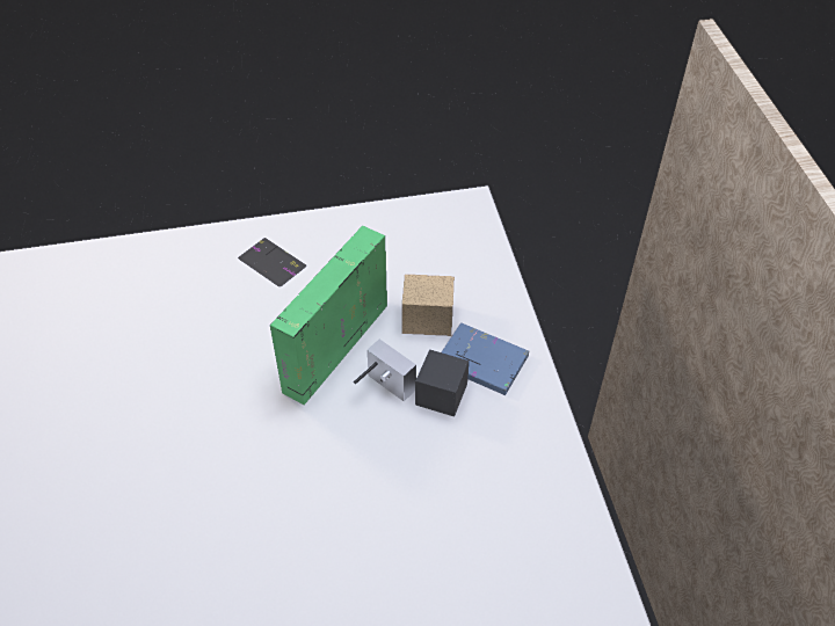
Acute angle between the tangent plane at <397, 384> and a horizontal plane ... 90°
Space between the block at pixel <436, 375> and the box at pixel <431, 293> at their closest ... 6 centimetres
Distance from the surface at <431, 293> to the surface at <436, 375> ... 12 centimetres
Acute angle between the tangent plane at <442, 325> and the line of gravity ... 0°
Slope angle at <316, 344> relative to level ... 90°
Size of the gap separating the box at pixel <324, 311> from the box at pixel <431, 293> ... 2 centimetres
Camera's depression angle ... 50°
